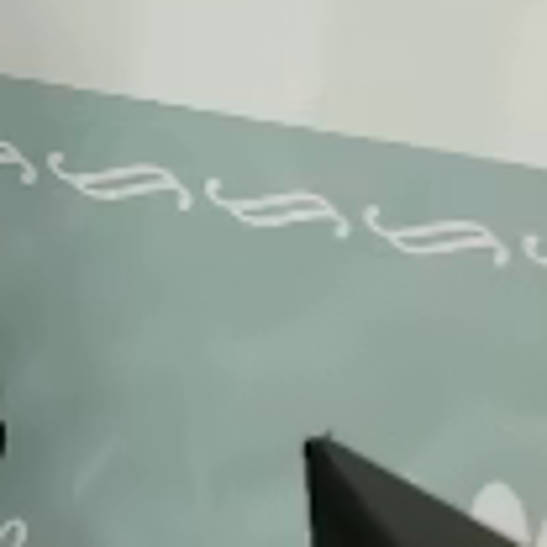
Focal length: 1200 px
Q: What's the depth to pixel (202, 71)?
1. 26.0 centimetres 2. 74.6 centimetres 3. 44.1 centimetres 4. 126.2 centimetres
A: 1. 26.0 centimetres
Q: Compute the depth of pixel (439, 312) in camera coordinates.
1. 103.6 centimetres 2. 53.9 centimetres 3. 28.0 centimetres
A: 3. 28.0 centimetres
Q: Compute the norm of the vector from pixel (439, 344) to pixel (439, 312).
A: 0.8 centimetres.
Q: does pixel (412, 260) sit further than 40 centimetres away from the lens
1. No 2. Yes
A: 1. No
